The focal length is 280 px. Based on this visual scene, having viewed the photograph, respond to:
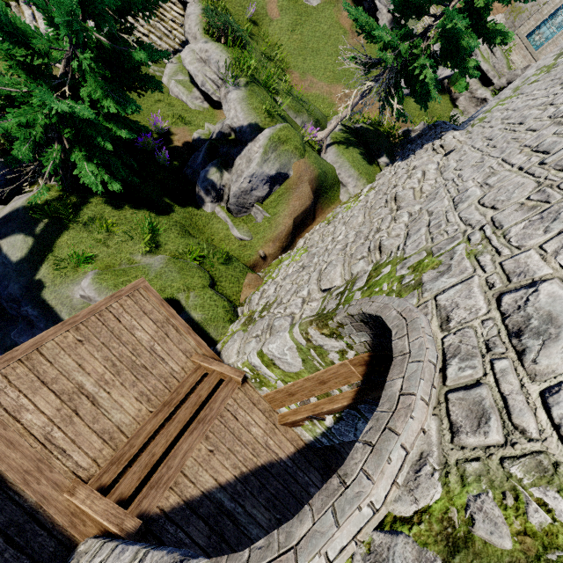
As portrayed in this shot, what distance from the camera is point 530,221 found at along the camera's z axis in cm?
270

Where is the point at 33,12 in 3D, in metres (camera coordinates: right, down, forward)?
(-9.77, -10.61, 11.11)

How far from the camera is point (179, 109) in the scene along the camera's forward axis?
10.9m

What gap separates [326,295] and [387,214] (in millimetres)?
2653

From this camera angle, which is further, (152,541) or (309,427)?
(309,427)

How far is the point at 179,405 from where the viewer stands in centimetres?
500

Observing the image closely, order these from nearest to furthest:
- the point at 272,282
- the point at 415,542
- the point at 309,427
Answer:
1. the point at 415,542
2. the point at 309,427
3. the point at 272,282

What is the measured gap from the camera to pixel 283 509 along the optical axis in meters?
4.73

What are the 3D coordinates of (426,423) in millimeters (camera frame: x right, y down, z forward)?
(870, 854, 1692)

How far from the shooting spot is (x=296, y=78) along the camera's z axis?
621 inches

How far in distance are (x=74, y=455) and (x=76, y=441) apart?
0.17 metres

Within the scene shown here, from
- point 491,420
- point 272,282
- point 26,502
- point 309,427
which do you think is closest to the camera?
point 491,420

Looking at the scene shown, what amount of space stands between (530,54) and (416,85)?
18.8 meters

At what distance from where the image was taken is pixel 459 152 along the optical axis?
802cm

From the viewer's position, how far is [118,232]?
760 centimetres

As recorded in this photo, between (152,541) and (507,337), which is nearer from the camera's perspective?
(507,337)

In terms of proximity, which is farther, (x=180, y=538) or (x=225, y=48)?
(x=225, y=48)

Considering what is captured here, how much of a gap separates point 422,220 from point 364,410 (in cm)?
355

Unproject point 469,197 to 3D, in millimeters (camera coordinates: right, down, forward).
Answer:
(2963, -1325, 4441)

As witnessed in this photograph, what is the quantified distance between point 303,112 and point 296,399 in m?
12.0

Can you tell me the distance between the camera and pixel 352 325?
154 inches

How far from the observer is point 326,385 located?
4.73m

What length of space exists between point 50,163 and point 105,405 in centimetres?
682
